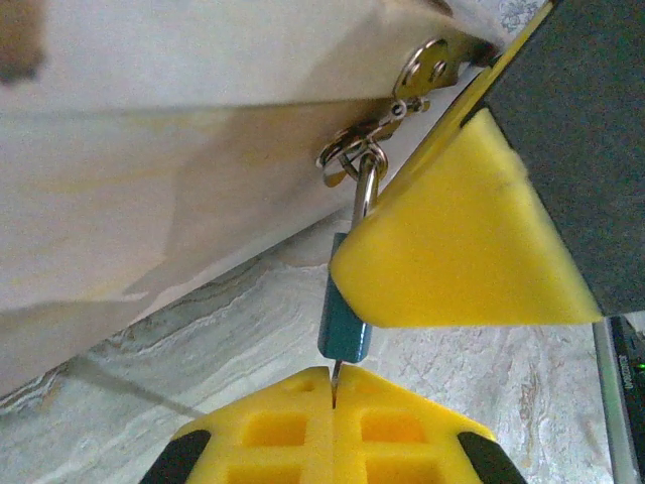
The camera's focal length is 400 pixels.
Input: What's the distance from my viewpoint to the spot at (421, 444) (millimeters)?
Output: Looks like 61 millimeters.
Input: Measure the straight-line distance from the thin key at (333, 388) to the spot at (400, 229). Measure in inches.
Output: Close to 1.4 inches.
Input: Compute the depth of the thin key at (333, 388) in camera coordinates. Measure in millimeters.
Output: The depth is 79 millimeters.
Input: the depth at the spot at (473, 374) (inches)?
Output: The camera is 8.0 inches from the spot at (473, 374).
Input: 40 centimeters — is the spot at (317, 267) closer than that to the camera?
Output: yes
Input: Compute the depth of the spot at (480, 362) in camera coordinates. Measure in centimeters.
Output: About 21.4 centimeters.
